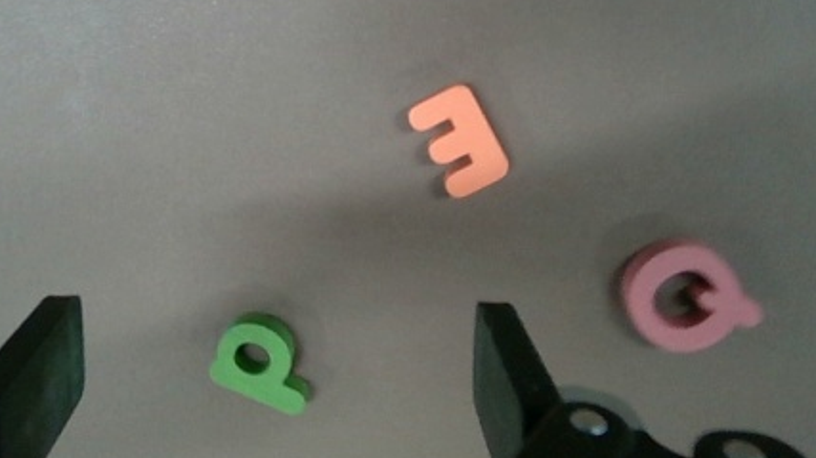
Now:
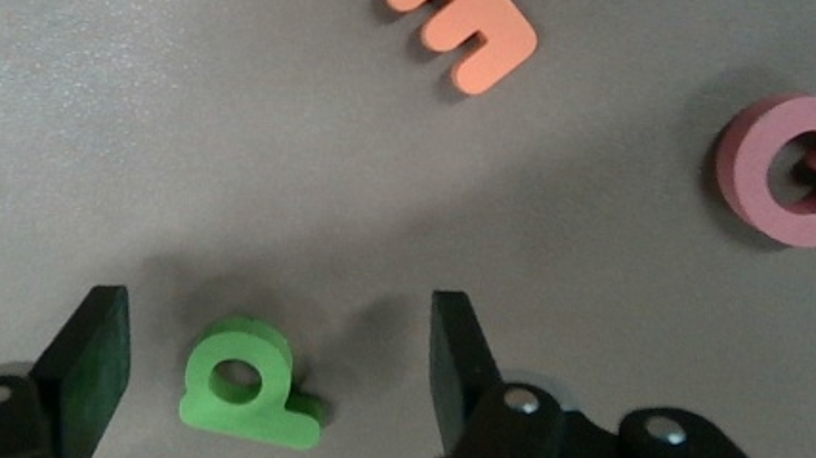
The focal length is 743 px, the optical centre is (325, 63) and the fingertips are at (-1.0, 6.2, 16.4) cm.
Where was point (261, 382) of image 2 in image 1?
[269, 362]
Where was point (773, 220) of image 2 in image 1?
[653, 327]
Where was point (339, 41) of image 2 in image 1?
[369, 138]
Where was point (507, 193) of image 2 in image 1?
[469, 268]
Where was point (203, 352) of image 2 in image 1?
[233, 333]
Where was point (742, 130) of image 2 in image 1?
[644, 259]
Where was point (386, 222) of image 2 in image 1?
[380, 270]
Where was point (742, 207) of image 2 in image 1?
[633, 313]
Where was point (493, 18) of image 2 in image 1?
[480, 147]
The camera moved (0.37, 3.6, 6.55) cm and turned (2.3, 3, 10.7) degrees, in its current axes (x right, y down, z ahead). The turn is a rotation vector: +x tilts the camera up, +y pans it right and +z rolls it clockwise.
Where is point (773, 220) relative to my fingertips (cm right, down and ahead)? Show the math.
Same point in image 1: (653, 327)
Lens distortion: small
Without the rotation = (653, 327) rotated by (-2.3, -3, -10.7) degrees = (657, 293)
Shift in x = 657 - 773 = -116 px
Pixels from centre = 657 - 325 = 332 px
Depth = (focal length * move right - pixels from centre * move ahead) / shift = (743 * 0.37 - 332 * 6.55) / (-116) = (274.91 - 2174.6) / (-116) = -1899.69 / (-116) = 16.4 cm
Right of the camera = (x - centre x) * depth / focal length = (773 - 325) * 16.4 / 743 = 9.9 cm
Down from the camera = (y - centre y) * depth / focal length = (220 - 63) * 16.4 / 743 = 3.5 cm
Offset = (right, down, depth) - fingertips = (9.9, 3.5, 16.4) - (-1.0, 6.2, 16.4) = (10.9, -2.7, 0.0) cm
Between the fingers? no
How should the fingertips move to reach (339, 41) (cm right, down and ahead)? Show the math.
Same point in image 1: (369, 138)
Lens distortion: small
Without the rotation = (369, 138) rotated by (-2.3, -3, -10.7) degrees = (346, 162)
Shift in y = 162 - 41 = 121 px
Pixels from centre = 162 - 63 = 99 px
Depth = (focal length * move down - pixels from centre * move ahead) / shift = (743 * 3.6 - 99 * 6.55) / 121 = (2674.8 - 648.45) / 121 = 2026.35 / 121 = 16.7 cm
Right of the camera = (x - centre x) * depth / focal length = (339 - 325) * 16.7 / 743 = 0.3 cm
Down from the camera = (y - centre y) * depth / focal length = (41 - 63) * 16.7 / 743 = -0.5 cm
Offset = (right, down, depth) - fingertips = (0.3, -0.5, 16.7) - (-1.0, 6.2, 16.4) = (1.3, -6.7, 0.3) cm
Between the fingers? no
